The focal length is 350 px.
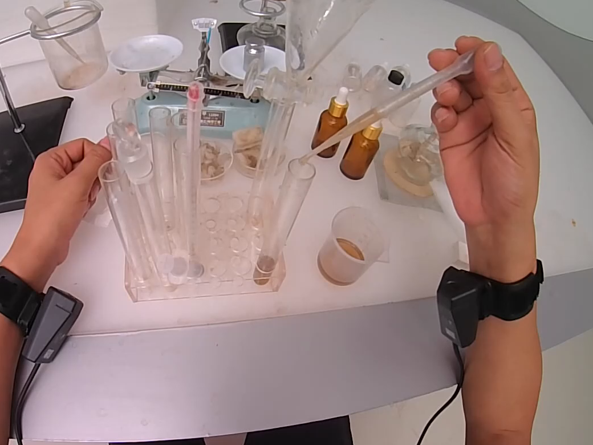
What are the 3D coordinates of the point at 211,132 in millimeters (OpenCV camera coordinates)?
(-98, -110, 406)

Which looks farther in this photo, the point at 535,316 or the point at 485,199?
the point at 535,316

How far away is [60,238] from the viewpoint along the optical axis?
0.854ft

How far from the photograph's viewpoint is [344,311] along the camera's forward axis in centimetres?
34.1

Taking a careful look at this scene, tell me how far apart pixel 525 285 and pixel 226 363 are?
0.878 feet

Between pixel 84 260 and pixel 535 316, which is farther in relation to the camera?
pixel 84 260

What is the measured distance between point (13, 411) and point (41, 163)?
0.789 feet

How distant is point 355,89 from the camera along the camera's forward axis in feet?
1.741

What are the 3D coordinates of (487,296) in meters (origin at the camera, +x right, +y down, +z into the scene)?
(0.158, 0.053, 0.253)

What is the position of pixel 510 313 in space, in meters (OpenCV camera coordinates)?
(0.183, 0.066, 0.249)

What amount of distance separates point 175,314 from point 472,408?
1.074 ft

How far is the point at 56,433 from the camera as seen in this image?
216 millimetres

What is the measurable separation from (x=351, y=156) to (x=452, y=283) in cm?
20.6

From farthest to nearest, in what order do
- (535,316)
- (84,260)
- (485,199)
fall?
(84,260) → (535,316) → (485,199)

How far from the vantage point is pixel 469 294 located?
23.7 cm

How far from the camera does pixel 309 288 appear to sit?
13.43 inches

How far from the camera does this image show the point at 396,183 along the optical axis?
17.43 inches

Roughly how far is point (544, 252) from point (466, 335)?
1.051 feet

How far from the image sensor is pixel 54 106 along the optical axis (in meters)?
0.392

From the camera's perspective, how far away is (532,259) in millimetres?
231

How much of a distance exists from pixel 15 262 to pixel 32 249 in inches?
0.79

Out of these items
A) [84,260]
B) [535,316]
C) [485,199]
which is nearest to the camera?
[485,199]
